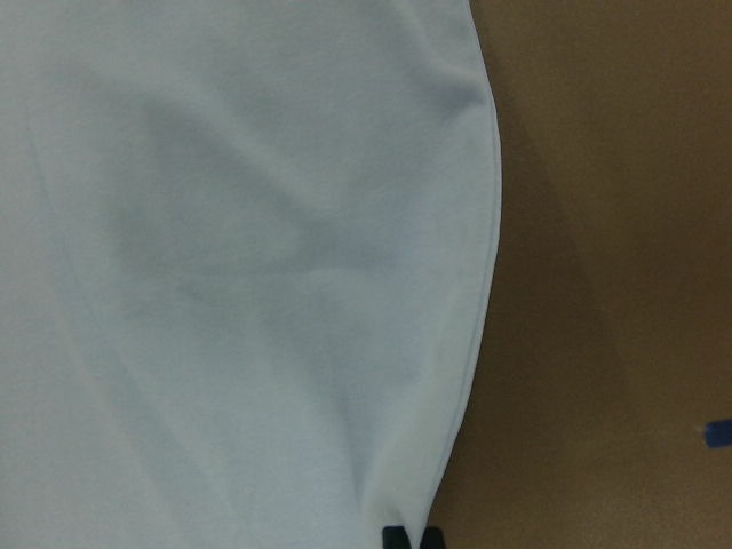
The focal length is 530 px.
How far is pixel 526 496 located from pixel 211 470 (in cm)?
12.7

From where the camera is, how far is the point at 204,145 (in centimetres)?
22.1

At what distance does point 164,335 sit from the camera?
0.220 metres

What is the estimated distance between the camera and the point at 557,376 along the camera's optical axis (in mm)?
205

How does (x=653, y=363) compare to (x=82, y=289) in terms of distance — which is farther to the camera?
(x=82, y=289)

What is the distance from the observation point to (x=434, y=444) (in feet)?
0.606

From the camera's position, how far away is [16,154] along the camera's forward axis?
0.749 feet

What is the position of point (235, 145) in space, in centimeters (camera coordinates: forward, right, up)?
(21.9, -5.5, 5.3)

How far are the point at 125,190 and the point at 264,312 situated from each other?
0.079 m

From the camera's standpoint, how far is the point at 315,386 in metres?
0.213

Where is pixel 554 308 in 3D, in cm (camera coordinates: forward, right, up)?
(20.6, 7.3, -1.4)

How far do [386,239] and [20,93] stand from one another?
0.171 m

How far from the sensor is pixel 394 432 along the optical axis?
0.640 ft

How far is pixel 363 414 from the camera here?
0.205m

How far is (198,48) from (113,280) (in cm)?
10.3

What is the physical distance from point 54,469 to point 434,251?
185 mm

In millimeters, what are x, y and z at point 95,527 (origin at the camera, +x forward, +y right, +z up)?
(222, -115, -108)

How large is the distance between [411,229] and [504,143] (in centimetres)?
5.0

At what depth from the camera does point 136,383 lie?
22.1cm

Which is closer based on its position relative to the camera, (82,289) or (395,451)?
(395,451)

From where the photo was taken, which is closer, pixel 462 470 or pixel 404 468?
pixel 404 468
